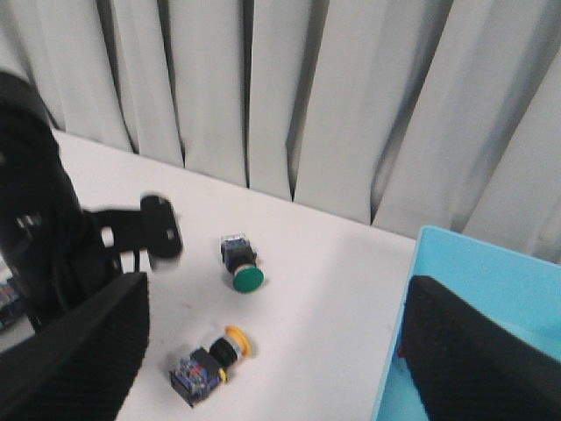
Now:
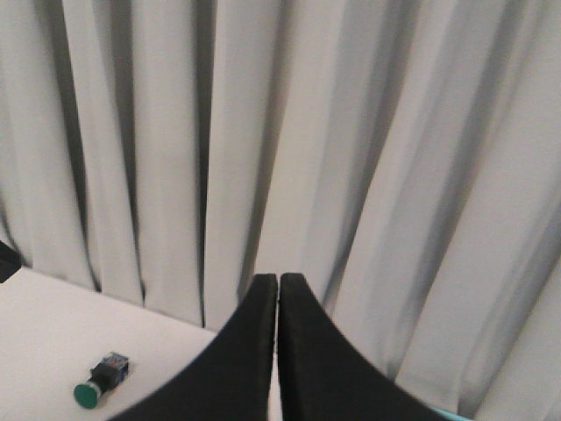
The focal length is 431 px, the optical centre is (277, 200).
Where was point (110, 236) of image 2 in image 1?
[146, 82]
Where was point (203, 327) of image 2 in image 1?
[248, 187]
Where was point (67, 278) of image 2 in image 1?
[101, 140]
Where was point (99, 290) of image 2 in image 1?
[136, 152]
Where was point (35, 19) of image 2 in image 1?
out of view
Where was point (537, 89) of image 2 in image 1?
out of view
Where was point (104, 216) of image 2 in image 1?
[138, 57]
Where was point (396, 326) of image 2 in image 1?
[468, 178]
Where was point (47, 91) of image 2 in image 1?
out of view
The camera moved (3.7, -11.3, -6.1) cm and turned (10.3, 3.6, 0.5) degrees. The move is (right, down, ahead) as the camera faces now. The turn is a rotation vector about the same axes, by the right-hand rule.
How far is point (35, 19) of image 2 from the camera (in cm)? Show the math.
In image 1: out of view, so can't triangulate
Estimated depth ≈ 57.4 cm
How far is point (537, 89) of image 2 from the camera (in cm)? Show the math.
In image 1: out of view, so can't triangulate
Estimated depth ≈ 43.3 cm
